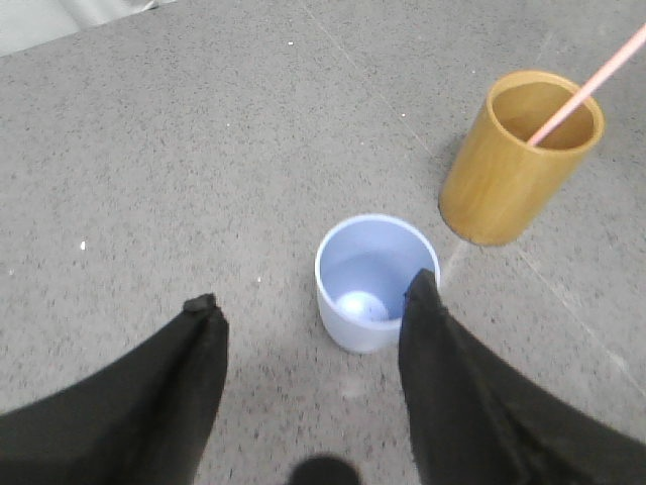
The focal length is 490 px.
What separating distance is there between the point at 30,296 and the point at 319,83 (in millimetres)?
339

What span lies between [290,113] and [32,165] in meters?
0.248

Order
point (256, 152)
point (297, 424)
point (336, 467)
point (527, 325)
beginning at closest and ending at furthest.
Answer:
point (336, 467) < point (297, 424) < point (527, 325) < point (256, 152)

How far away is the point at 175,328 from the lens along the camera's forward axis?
0.319 ft

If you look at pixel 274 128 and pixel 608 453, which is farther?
pixel 274 128

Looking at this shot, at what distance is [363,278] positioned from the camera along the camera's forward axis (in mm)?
390

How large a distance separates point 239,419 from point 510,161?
265 millimetres

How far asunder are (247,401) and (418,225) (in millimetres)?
208

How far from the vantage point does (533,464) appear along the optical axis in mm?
67

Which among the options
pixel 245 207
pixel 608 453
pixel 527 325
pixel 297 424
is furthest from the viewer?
pixel 245 207

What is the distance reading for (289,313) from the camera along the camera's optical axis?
40.1 cm

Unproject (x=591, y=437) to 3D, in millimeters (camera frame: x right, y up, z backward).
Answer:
(37, -30, -68)

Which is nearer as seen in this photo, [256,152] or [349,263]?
[349,263]

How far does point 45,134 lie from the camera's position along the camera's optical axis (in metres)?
0.484

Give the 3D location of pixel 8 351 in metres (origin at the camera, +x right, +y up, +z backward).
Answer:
(-0.239, -0.099, -0.377)

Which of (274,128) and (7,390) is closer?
(7,390)

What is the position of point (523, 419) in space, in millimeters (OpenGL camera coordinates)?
(29, -29, -72)

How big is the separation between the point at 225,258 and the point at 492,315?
0.227 m

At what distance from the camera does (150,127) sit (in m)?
0.494

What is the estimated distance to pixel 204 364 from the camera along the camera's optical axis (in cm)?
10.0

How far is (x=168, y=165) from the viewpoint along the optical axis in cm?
47.2

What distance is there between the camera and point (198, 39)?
0.561 meters

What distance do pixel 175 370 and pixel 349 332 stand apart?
24.2cm
